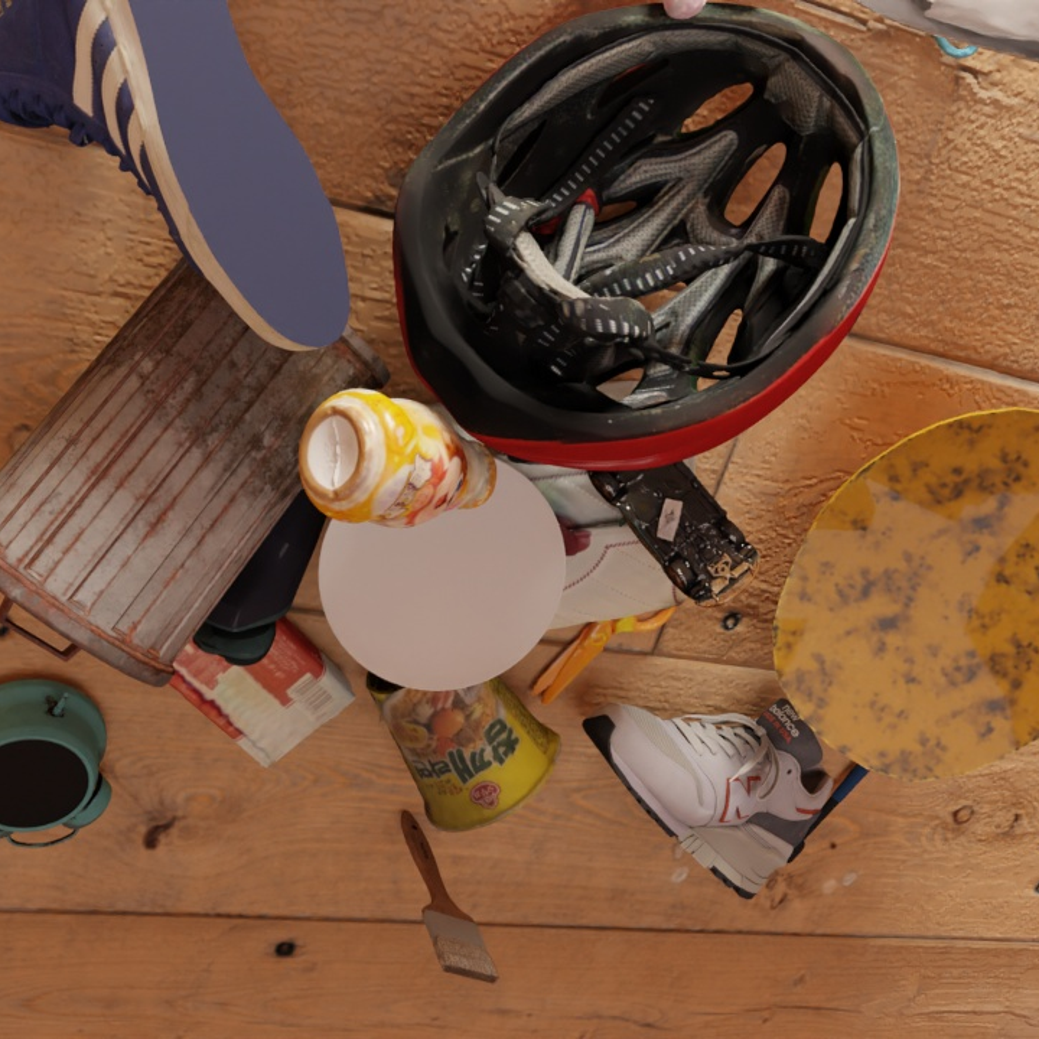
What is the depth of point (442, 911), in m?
0.87
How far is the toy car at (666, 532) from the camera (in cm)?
73.1
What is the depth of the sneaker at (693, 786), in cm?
94.0
